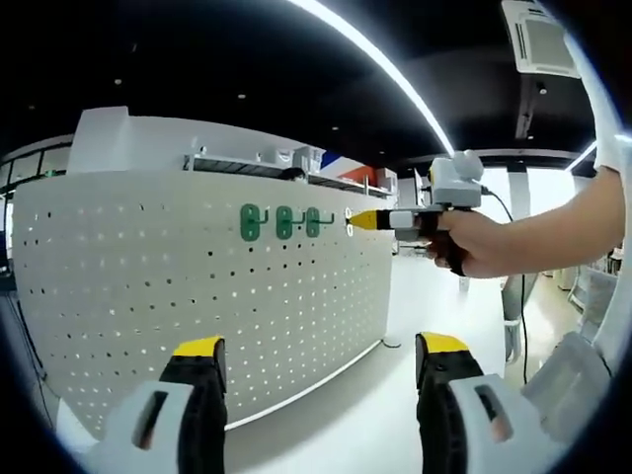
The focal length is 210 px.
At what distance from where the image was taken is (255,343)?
252 millimetres

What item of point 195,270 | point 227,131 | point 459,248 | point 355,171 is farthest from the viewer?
point 355,171

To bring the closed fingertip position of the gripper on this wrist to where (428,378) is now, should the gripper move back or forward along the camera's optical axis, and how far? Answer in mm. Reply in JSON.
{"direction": "back", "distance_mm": 59}

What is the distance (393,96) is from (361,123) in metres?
0.821

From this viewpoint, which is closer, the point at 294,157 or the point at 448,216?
the point at 448,216

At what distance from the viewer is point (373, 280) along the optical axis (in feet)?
1.477

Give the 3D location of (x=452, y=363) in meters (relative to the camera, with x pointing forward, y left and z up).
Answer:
(0.066, -0.059, -0.054)

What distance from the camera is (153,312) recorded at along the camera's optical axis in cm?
16.1

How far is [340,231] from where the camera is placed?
359mm

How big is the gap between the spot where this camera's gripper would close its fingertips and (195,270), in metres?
0.152

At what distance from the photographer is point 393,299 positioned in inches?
32.63

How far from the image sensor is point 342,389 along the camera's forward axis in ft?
1.090

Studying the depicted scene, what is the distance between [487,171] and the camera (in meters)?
4.096

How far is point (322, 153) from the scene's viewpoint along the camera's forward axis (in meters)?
3.793

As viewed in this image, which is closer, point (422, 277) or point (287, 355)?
point (287, 355)

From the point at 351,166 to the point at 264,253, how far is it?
456.3 cm

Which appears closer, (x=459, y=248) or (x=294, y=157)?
(x=459, y=248)

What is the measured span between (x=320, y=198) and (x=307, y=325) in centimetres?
20.2

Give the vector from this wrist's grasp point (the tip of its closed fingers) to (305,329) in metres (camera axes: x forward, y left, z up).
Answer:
(0.192, 0.019, -0.091)

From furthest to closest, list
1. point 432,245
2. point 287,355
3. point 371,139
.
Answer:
point 371,139
point 287,355
point 432,245

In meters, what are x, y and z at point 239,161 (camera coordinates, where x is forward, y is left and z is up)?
(2.164, 0.914, 0.920)

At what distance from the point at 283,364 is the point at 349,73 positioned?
2.723 m

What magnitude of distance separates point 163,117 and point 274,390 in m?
3.110

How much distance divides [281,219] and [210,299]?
137mm

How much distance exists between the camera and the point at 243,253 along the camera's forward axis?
239 mm

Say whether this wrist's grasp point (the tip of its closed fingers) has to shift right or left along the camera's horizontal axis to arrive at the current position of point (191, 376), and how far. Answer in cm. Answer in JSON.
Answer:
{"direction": "left", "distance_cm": 5.2}

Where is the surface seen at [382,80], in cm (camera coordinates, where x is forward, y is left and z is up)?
(196.1, -80.1, 202.1)
